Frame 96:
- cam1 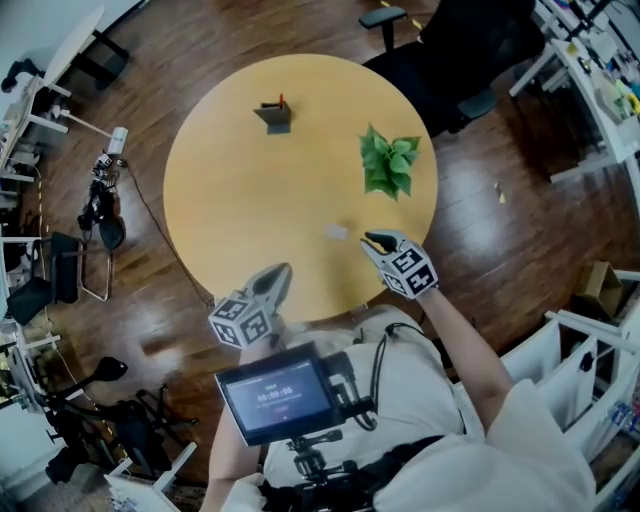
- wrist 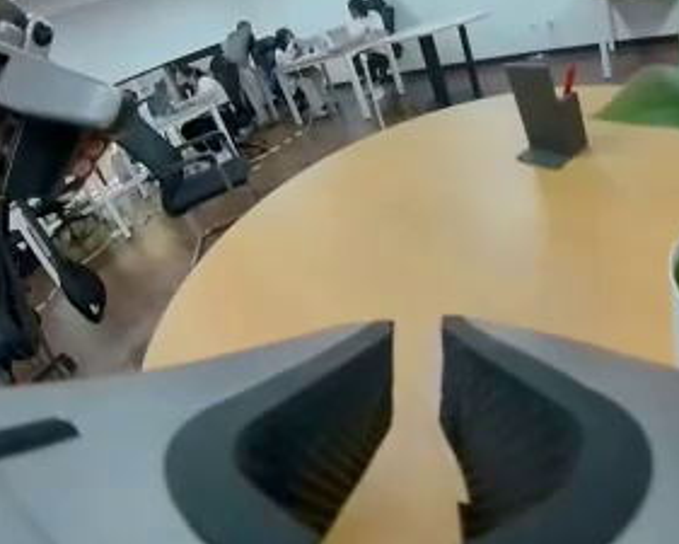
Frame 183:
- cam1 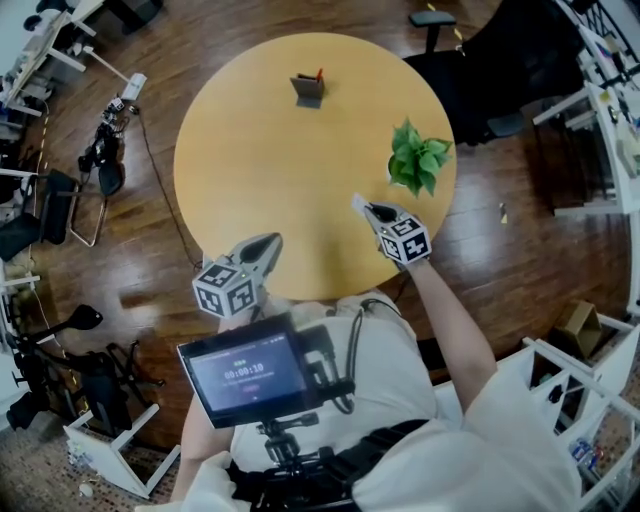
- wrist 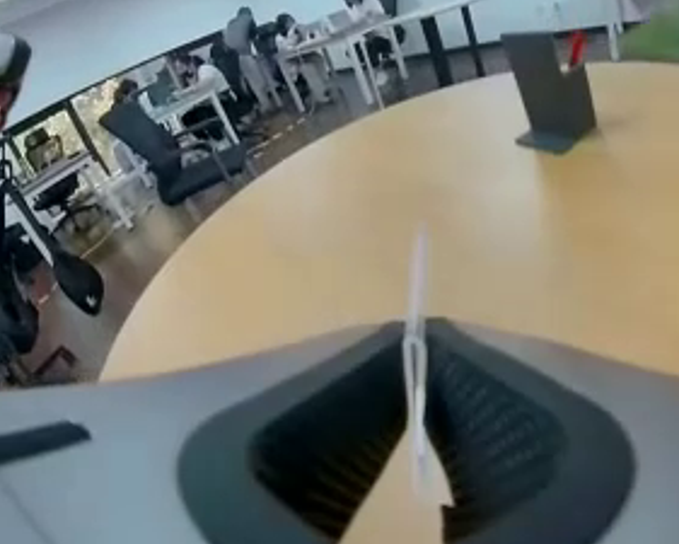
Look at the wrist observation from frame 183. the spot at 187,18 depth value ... 4508 mm
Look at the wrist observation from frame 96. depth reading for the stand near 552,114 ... 422 mm
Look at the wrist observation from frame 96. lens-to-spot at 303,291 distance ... 503 mm
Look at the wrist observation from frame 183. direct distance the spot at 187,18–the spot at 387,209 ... 5917 mm
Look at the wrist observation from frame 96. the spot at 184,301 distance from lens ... 599 mm
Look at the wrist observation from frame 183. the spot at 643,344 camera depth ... 210 mm
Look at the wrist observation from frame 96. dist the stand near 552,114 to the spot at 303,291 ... 426 mm
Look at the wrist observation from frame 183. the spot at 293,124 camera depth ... 3984 mm
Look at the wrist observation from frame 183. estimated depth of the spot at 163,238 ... 2865 mm
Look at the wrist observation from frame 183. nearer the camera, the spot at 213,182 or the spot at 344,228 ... The spot at 344,228
